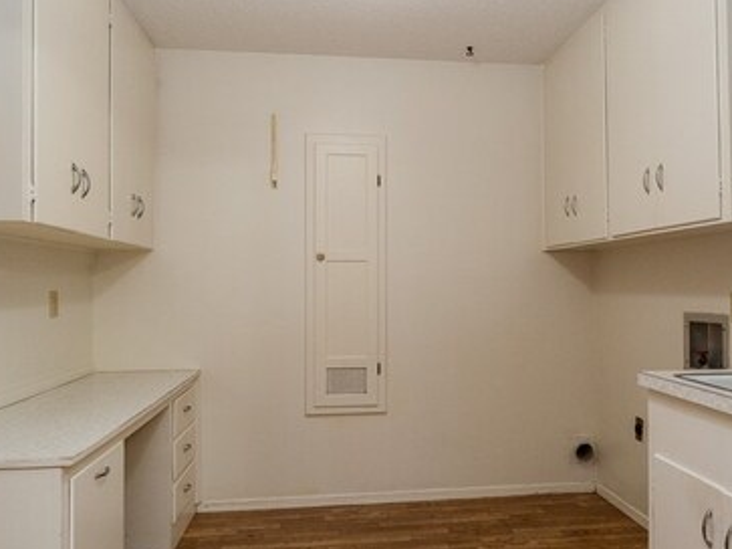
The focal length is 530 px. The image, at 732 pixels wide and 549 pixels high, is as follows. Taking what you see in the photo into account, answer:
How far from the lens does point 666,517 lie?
1.55 m

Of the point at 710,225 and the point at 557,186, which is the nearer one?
the point at 710,225

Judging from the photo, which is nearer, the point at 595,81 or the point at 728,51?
the point at 728,51

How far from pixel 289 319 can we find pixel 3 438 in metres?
1.54

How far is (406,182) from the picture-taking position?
3.05m

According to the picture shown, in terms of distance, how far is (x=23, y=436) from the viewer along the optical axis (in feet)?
5.36

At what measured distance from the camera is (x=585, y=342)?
10.2 ft

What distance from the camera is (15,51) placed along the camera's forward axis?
164 cm

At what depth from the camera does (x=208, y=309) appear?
9.79 ft

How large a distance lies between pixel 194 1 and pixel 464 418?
2534mm

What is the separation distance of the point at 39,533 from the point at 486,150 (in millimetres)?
2688

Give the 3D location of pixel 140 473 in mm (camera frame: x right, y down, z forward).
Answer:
(-1007, 893, 2443)

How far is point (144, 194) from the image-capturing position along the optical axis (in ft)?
8.96

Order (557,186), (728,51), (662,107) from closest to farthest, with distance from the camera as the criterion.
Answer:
(728,51)
(662,107)
(557,186)

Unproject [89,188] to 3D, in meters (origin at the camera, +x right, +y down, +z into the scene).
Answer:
(-1.03, -0.32, 2.07)

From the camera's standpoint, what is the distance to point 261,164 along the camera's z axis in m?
3.00

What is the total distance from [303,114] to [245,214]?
0.65 metres

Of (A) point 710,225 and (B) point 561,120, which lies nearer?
(A) point 710,225

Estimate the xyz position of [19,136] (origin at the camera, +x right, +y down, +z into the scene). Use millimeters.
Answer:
(-1024, -409, 1646)

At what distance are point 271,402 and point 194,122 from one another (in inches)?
62.9

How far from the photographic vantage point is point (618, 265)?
2895 mm

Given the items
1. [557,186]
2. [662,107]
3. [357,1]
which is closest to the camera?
[662,107]

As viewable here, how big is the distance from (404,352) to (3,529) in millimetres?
1994
